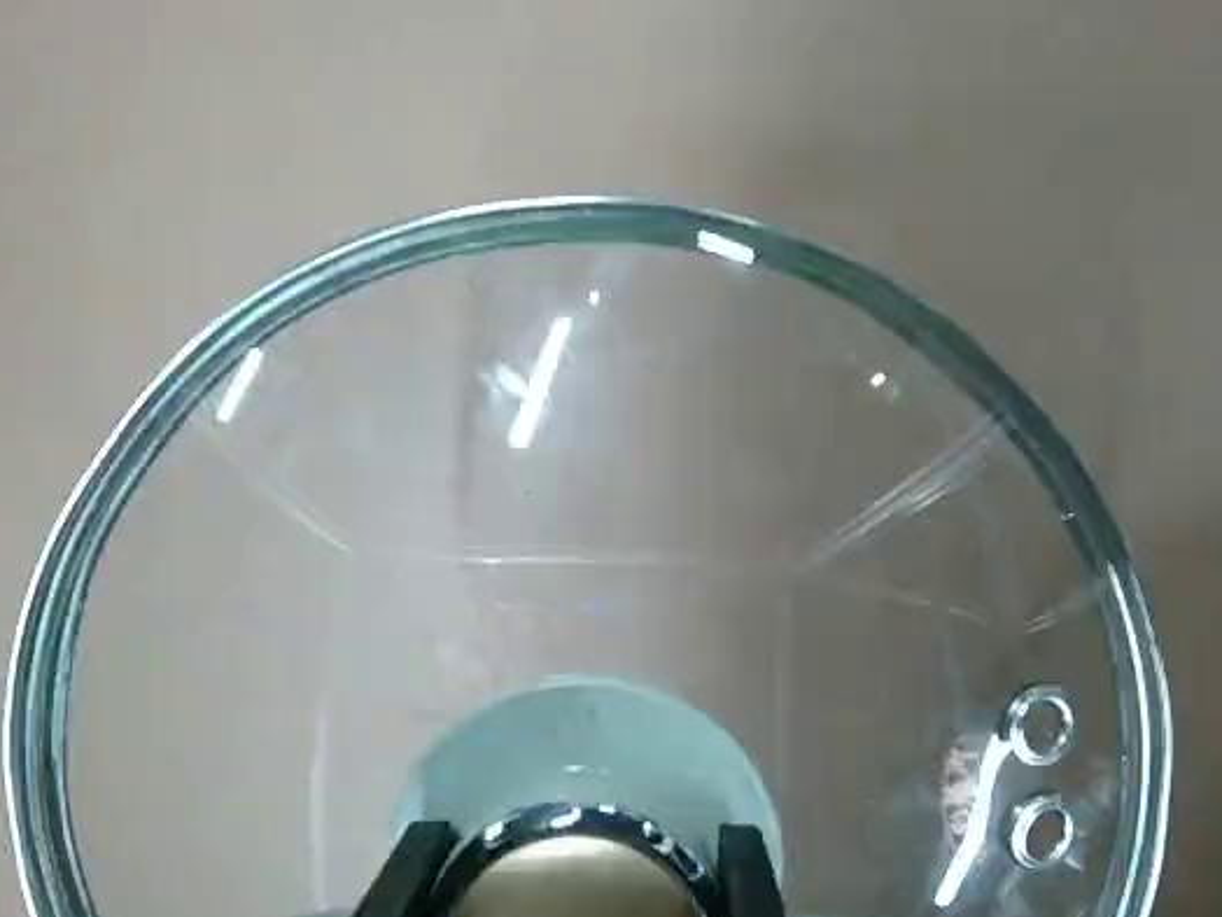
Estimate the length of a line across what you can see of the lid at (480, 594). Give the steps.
True size ≈ 23.8 cm
Opposite edges: (35, 576), (1148, 622)
Size in the image = √((1148 - 35)² + (622 - 576)²) = 1114 px
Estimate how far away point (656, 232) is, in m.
0.204
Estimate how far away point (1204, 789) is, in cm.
38.4
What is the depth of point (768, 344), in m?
0.352
